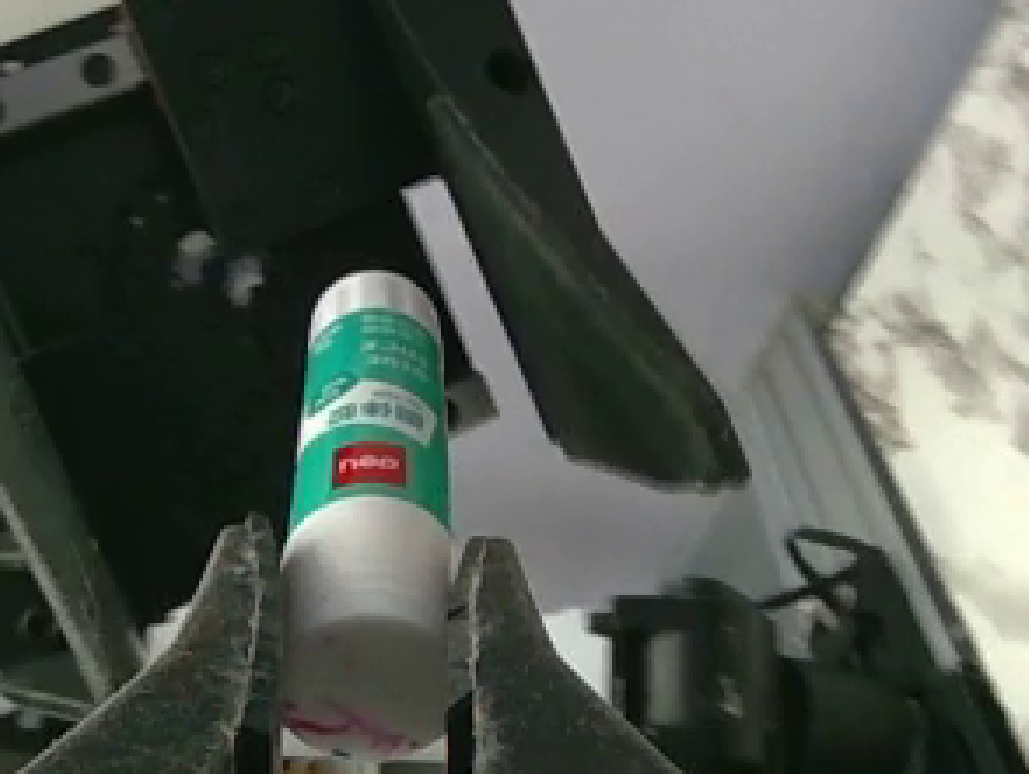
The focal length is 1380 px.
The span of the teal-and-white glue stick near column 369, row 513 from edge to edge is 1.7 cm.
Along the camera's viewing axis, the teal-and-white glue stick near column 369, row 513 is 14.5 cm out.
